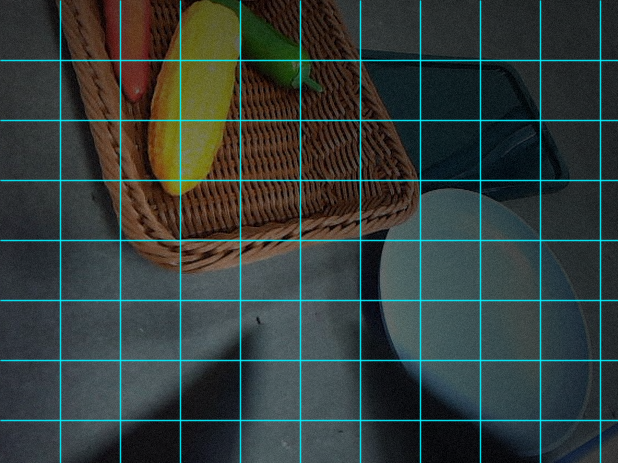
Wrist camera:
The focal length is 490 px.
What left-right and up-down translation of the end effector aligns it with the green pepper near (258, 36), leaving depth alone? 3.7 centimeters left, 6.7 centimeters up.
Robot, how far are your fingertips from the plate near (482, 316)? 31.2 centimeters.
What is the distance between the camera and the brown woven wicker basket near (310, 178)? 36.8 centimeters.
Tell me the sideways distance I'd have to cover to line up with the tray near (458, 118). 14.8 centimeters right.
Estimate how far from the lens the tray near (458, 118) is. 49.3 centimeters.
